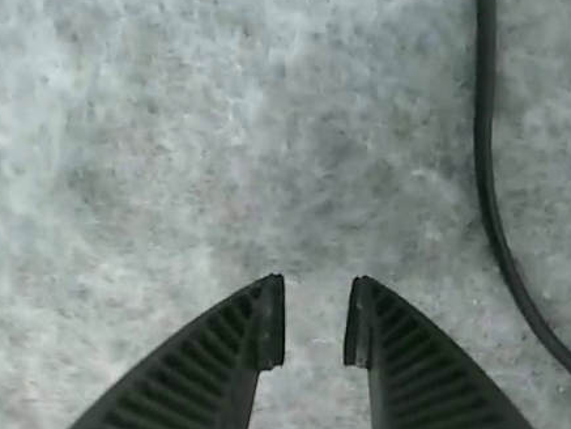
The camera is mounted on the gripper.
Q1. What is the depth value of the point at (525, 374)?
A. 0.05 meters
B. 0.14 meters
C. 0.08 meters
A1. B

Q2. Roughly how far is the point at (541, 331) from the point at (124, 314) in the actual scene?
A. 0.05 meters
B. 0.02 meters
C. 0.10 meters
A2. C

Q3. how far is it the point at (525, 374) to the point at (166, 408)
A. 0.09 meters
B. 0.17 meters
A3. A

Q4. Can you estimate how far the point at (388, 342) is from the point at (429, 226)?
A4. 0.03 meters

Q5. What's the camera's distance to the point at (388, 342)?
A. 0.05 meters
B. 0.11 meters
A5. B

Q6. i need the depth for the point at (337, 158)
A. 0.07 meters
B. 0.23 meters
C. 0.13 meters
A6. C

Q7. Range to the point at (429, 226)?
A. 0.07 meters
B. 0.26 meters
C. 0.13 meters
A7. C

